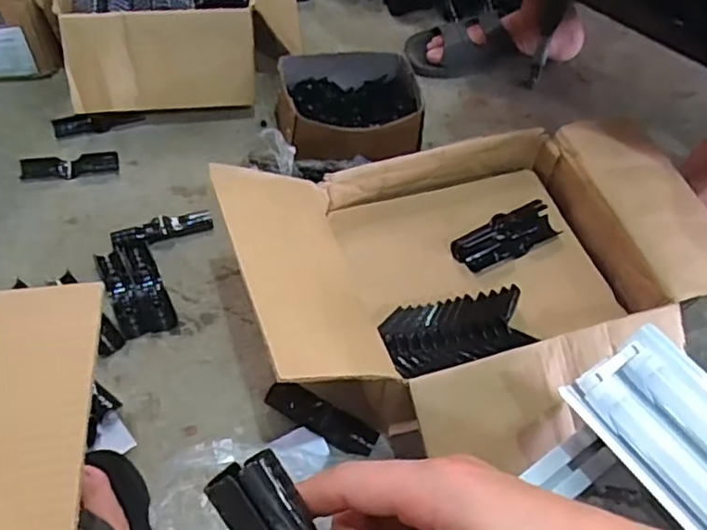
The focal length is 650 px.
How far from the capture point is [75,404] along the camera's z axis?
16.62 inches

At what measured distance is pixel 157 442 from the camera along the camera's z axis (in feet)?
2.311

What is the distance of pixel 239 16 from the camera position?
0.955 meters

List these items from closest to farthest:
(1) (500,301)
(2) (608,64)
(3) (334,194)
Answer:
1. (1) (500,301)
2. (3) (334,194)
3. (2) (608,64)

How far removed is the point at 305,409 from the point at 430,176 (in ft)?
1.092

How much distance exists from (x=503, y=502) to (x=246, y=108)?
86.5 centimetres

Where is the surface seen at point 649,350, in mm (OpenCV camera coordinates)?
(258, 75, 570)

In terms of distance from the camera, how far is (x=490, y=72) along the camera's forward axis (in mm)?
1129

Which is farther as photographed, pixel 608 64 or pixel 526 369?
pixel 608 64

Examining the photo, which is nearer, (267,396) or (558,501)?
(558,501)

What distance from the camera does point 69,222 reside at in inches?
33.76

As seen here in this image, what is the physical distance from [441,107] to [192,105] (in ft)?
1.340

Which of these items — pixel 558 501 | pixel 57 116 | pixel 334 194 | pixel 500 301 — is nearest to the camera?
pixel 558 501

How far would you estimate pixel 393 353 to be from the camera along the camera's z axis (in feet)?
2.161

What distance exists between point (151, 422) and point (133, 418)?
20mm

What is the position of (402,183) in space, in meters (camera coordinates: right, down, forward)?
(0.063, -0.104, 0.833)

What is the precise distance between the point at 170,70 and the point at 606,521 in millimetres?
892

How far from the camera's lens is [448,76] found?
1.127m

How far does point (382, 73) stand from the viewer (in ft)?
3.378

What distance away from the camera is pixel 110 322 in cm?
77.0

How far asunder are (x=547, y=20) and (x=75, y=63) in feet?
2.382

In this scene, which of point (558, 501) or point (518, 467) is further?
point (518, 467)

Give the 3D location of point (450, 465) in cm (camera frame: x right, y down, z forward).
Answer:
(3.8, 7.9, 25.5)
